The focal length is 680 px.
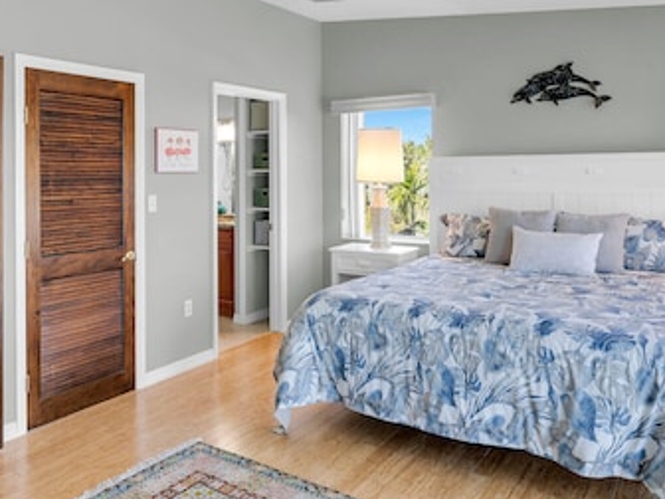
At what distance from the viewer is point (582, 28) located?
200 inches

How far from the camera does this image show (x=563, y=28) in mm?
5130

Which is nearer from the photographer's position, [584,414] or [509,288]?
[584,414]

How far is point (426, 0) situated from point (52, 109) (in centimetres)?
286

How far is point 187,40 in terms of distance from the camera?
4.46 metres

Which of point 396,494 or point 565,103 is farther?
point 565,103

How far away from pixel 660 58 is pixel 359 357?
324 centimetres

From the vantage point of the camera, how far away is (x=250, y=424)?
12.4 feet

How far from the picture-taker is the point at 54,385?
12.4 ft

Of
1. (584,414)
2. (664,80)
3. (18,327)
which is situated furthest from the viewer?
(664,80)

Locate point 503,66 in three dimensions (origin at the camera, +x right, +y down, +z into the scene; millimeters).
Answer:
(1339, -1447, 5341)

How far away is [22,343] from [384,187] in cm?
325

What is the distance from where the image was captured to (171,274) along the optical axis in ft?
14.9

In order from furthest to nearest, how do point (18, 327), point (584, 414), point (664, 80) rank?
point (664, 80) > point (18, 327) > point (584, 414)

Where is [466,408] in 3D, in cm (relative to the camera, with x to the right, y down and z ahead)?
(60, 71, 322)

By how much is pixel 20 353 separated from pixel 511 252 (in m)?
3.09

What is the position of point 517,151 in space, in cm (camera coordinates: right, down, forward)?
(144, -78, 538)

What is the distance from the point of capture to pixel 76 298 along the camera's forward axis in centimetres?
387

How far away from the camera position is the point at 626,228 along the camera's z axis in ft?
15.2

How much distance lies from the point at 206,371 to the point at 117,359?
2.38 ft

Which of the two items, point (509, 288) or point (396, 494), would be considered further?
point (509, 288)

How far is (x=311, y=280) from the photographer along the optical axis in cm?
606

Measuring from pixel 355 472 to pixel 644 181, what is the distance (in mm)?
3085
